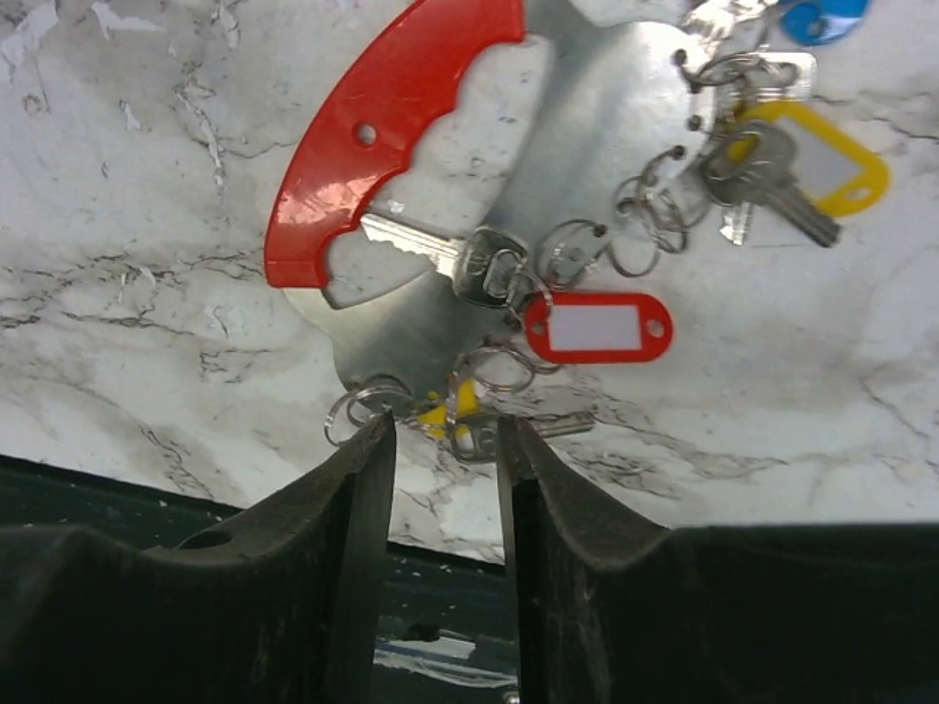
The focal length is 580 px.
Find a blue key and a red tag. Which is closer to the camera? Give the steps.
Blue key: at (826, 25), depth ≈ 14.7 cm
Red tag: at (592, 326), depth ≈ 18.3 cm
Comparison: 14.7 < 18.3
Closer to the camera: blue key
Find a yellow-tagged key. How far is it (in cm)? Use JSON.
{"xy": [861, 187], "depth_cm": 16.4}
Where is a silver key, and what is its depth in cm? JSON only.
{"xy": [760, 179], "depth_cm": 16.2}
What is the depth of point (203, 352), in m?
0.209
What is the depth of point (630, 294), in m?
0.185
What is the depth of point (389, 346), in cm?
20.2
